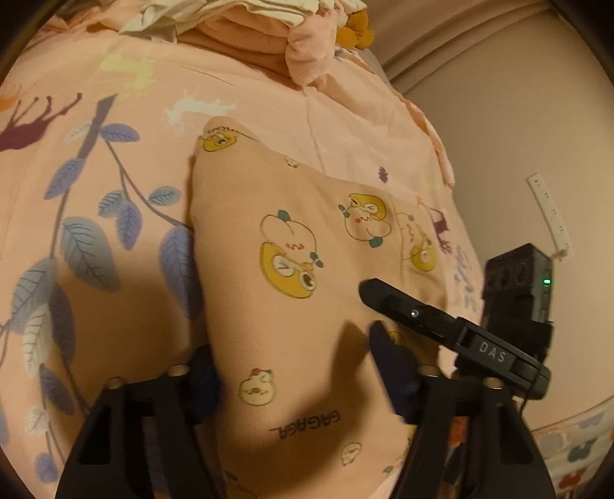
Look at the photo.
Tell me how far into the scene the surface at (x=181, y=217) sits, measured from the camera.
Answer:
roughly 110 mm
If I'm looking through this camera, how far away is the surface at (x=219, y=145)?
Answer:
roughly 113 mm
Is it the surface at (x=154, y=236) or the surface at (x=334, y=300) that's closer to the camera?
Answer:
the surface at (x=154, y=236)
